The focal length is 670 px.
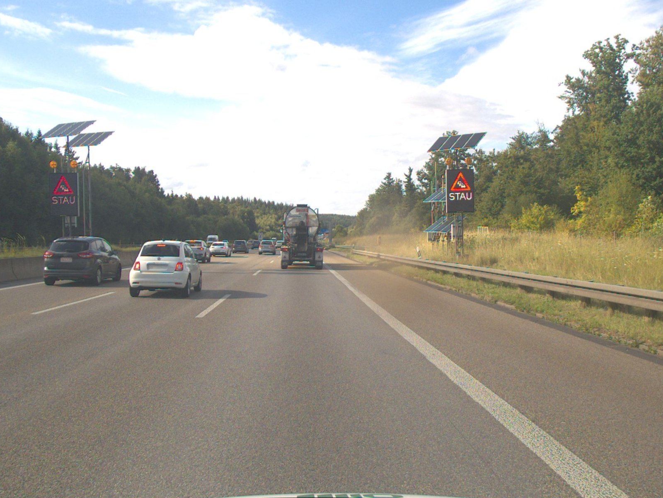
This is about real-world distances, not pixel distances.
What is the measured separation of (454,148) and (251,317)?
22333 millimetres

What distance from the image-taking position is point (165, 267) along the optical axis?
17168mm

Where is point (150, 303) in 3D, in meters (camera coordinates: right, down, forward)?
(-4.61, 1.33, 16.93)

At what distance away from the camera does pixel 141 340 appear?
10369mm

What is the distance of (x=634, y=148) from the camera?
6513 cm

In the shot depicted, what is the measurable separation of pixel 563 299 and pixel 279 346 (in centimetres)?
880

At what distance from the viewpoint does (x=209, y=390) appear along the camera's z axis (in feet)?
22.7

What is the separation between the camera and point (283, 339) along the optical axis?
34.2 feet

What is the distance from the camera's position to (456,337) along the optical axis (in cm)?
1107

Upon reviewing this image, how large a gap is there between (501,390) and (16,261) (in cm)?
2216

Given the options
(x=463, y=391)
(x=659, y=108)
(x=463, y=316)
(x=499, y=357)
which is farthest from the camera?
(x=659, y=108)

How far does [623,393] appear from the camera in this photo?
7.12 meters

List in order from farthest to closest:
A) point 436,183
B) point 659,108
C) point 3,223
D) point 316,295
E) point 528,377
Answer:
point 3,223
point 659,108
point 436,183
point 316,295
point 528,377

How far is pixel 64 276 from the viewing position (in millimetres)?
20760

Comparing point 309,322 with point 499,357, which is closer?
point 499,357

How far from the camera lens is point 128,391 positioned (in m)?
6.71

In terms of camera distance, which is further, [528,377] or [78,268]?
[78,268]

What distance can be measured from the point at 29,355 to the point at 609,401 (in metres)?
7.03

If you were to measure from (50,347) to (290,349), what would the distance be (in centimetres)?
343

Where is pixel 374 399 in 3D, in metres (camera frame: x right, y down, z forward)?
(0.42, 1.40, 6.52)

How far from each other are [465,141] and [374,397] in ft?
94.1

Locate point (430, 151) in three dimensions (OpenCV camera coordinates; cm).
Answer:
(506, -476, 3448)

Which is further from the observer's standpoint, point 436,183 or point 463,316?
point 436,183
